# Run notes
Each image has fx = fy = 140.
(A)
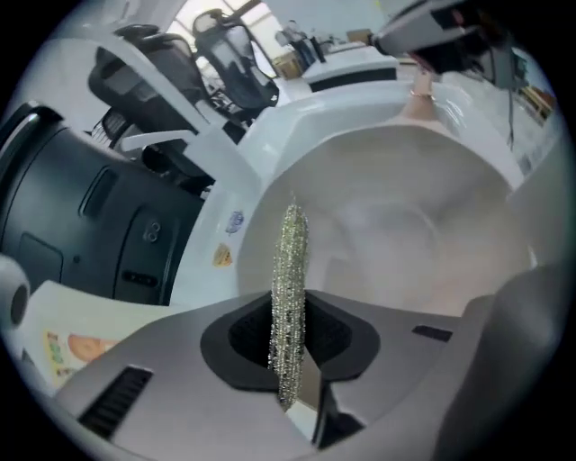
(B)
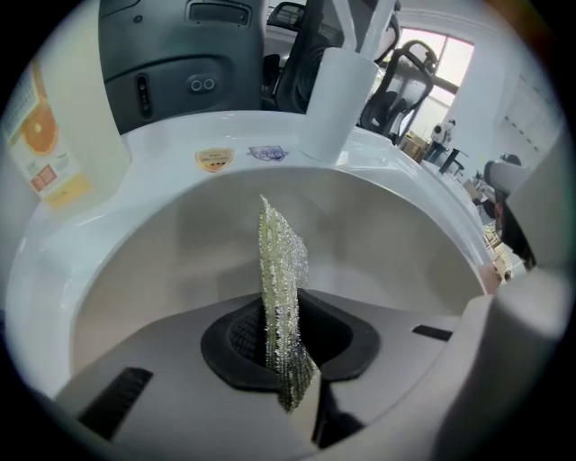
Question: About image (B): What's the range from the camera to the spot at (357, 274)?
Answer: 153mm

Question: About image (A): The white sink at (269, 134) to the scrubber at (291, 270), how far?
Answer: 295mm

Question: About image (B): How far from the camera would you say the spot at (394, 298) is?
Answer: 131mm

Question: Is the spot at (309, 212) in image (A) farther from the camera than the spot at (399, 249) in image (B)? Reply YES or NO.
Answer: YES

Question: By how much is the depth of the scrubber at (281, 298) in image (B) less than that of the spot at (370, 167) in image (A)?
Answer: 101mm

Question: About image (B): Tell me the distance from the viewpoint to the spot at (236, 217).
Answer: 107mm

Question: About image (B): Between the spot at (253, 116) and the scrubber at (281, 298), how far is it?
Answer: 196mm

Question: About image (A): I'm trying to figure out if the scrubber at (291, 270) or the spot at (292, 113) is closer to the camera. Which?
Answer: the scrubber at (291, 270)

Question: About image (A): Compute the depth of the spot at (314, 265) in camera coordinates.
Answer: 206mm

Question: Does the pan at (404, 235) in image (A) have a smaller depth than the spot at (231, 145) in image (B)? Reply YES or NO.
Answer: NO

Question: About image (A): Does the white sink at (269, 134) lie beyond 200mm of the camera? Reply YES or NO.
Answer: YES

